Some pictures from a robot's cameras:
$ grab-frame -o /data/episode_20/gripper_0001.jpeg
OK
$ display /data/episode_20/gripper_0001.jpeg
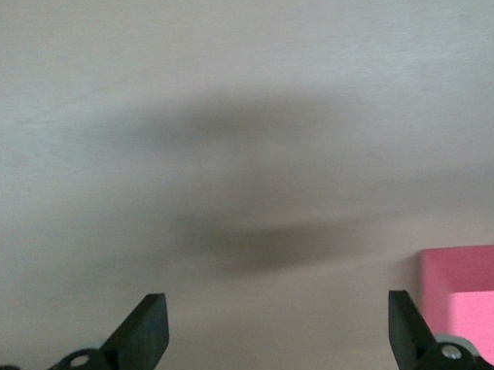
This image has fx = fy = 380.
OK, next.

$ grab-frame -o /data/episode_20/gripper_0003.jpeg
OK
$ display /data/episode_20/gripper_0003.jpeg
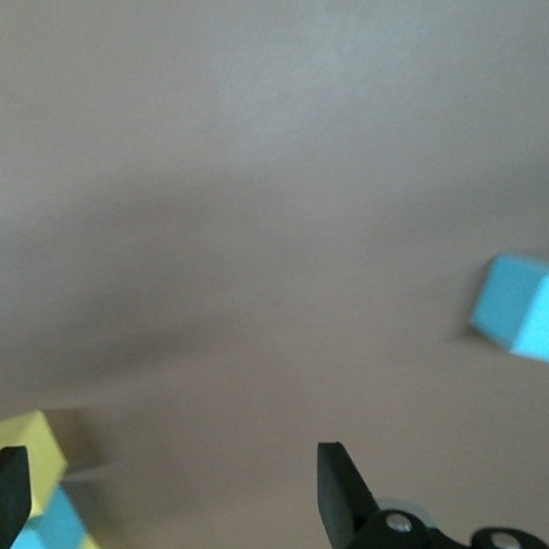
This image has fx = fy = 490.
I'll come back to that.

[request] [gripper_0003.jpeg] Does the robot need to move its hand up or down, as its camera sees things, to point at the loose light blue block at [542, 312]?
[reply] up
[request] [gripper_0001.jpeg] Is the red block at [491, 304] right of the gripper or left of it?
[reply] right
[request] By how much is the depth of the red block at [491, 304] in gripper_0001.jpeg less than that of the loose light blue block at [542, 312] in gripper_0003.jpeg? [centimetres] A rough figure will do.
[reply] 12 centimeters
